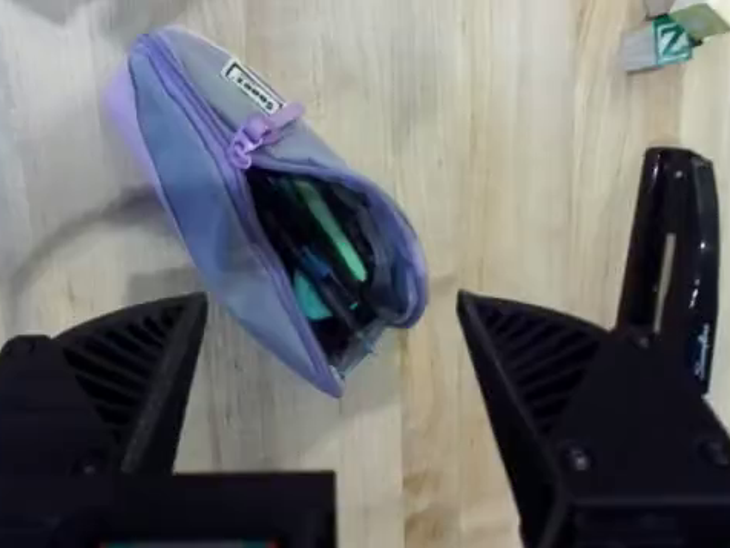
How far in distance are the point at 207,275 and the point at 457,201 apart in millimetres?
183

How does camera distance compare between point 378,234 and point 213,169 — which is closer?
point 213,169

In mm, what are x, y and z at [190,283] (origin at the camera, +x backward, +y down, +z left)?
(-355, 6, 112)

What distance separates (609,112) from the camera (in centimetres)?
41.8

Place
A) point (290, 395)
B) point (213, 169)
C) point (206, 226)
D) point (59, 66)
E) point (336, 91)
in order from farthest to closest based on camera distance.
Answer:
point (290, 395) → point (336, 91) → point (59, 66) → point (206, 226) → point (213, 169)

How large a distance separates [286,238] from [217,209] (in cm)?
6.0

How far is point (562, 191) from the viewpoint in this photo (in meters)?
0.42

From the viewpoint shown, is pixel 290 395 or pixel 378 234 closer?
pixel 378 234

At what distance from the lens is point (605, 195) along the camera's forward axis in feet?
1.41

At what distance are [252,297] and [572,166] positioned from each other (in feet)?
0.85

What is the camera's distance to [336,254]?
33.5 centimetres

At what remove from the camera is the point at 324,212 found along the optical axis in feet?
1.09

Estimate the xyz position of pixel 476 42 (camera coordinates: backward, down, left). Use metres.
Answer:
(-0.379, -0.155, -0.074)

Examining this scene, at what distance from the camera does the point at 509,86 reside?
392 millimetres

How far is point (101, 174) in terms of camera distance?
328 millimetres

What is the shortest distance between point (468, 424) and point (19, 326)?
0.32 metres

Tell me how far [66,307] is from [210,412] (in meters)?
0.12

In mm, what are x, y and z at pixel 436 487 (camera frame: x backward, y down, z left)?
(-434, 162, -54)

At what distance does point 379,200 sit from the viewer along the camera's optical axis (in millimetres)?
281

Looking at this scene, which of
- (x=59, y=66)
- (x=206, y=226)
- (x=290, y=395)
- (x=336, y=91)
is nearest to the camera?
(x=206, y=226)

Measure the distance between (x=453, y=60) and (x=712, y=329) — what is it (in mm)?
255

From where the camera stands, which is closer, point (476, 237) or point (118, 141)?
point (118, 141)

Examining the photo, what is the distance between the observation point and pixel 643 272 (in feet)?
1.44
